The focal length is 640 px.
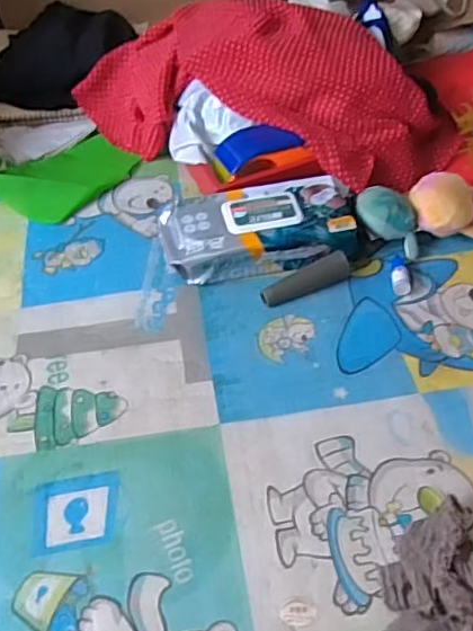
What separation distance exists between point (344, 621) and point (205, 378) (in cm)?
28.1

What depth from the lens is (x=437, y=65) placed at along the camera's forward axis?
1.081 m

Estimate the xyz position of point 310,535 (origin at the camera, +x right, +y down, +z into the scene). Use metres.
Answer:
(0.066, 0.198, 0.574)

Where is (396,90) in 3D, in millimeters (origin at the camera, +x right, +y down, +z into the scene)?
(218, -305, 851)

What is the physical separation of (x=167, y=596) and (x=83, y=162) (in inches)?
24.63

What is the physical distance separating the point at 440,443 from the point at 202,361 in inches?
10.54

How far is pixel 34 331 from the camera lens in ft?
2.474

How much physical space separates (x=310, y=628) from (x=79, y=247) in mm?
532

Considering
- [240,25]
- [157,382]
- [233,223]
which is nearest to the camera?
[157,382]

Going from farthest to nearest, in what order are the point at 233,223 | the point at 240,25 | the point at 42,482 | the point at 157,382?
the point at 240,25 → the point at 233,223 → the point at 157,382 → the point at 42,482

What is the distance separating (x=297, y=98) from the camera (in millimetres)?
862

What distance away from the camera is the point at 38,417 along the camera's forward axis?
0.672m

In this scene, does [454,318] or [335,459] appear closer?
[335,459]

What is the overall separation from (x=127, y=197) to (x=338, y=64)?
1.120 ft

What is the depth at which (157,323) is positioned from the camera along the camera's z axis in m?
0.755

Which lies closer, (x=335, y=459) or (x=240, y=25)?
(x=335, y=459)

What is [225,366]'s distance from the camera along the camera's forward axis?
2.329 ft

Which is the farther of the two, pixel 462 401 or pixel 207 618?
pixel 462 401

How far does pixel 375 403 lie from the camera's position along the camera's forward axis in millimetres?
668

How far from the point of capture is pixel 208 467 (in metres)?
0.624

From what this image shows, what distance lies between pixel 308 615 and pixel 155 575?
5.27 inches

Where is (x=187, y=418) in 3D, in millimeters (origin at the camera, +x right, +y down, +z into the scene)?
(-51, 107, 668)

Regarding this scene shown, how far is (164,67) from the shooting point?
0.908m
